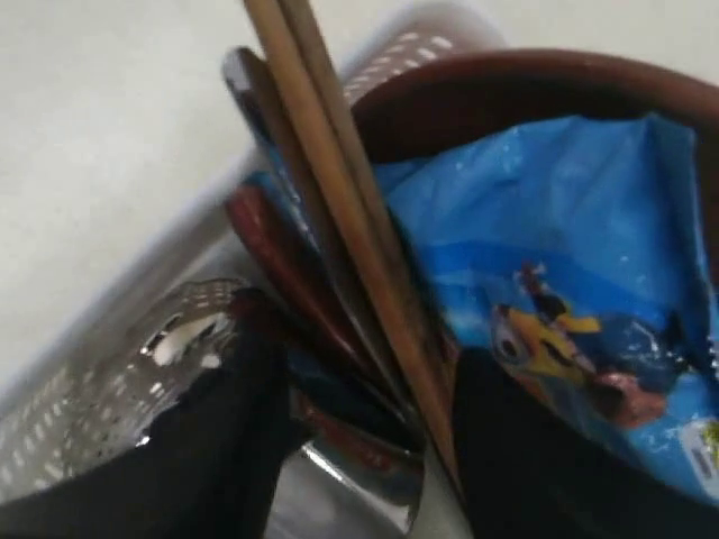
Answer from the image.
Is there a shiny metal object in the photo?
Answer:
Yes, there is a shiny metal object in the photo.
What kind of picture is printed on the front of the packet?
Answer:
A colourful cartoon-like picture
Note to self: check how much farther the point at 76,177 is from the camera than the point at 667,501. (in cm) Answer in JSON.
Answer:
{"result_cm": 11.1}
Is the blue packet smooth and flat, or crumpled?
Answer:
The blue packet is crumpled.
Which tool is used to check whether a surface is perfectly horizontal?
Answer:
A spirit level
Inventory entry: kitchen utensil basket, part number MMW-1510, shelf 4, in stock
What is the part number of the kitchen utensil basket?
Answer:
MMW-1510
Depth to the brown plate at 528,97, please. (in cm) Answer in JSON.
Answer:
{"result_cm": 12.0}
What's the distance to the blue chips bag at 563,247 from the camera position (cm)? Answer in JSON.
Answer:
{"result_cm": 10.1}
